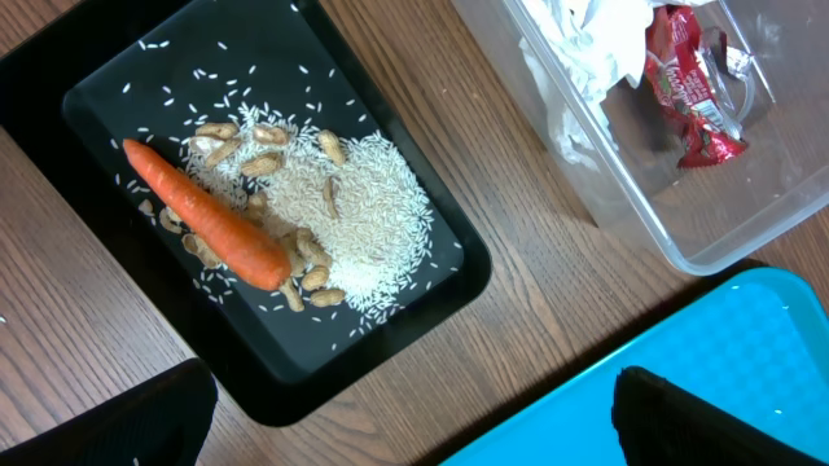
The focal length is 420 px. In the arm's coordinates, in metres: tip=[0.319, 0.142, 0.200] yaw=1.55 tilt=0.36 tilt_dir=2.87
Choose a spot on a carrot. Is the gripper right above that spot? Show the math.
Carrot: pixel (240, 244)
Spot straight below the gripper: (388, 251)
Error right in the image ≈ -0.093 m
Error up in the image ≈ 0.008 m
Image right, in the arm's axes = (cos(yaw), sin(yaw)) = (cos(1.55), sin(1.55)) = (0.021, 1.000)
Image up, in the arm's axes = (-sin(yaw), cos(yaw)) = (-1.000, 0.021)
Move = error right × image right + error up × image up = -0.093 × (0.021, 1.000) + 0.008 × (-1.000, 0.021) = (-0.010, -0.093) m
New position = tip + move = (0.319, 0.142) + (-0.010, -0.093) = (0.309, 0.049) m
Distance to move = √((-0.010)² + (-0.093)²) = 0.094 m
Lined up (within 0.02 m)? 0.094 ≥ 0.02, so no
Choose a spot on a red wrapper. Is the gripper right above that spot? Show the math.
Red wrapper: pixel (675, 66)
Spot straight below the gripper: (388, 251)
Error right in the image ≈ 0.173 m
Error up in the image ≈ 0.121 m
Image right, in the arm's axes = (cos(yaw), sin(yaw)) = (cos(1.55), sin(1.55)) = (0.021, 1.000)
Image up, in the arm's axes = (-sin(yaw), cos(yaw)) = (-1.000, 0.021)
Move = error right × image right + error up × image up = 0.173 × (0.021, 1.000) + 0.121 × (-1.000, 0.021) = (-0.117, 0.176) m
New position = tip + move = (0.319, 0.142) + (-0.117, 0.176) = (0.202, 0.318) m
Distance to move = √((-0.117)² + 0.176²) = 0.211 m
Lined up (within 0.02 m)? 0.211 ≥ 0.02, so no
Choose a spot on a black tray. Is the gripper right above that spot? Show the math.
Black tray: pixel (277, 387)
Spot straight below the gripper: (388, 251)
Error right in the image ≈ -0.080 m
Error up in the image ≈ -0.101 m
Image right, in the arm's axes = (cos(yaw), sin(yaw)) = (cos(1.55), sin(1.55)) = (0.021, 1.000)
Image up, in the arm's axes = (-sin(yaw), cos(yaw)) = (-1.000, 0.021)
Move = error right × image right + error up × image up = -0.080 × (0.021, 1.000) + (-0.101) × (-1.000, 0.021) = (0.099, -0.082) m
New position = tip + move = (0.319, 0.142) + (0.099, -0.082) = (0.418, 0.060) m
Distance to move = √(0.099² + (-0.082)²) = 0.129 m
Lined up (within 0.02 m)? 0.129 ≥ 0.02, so no
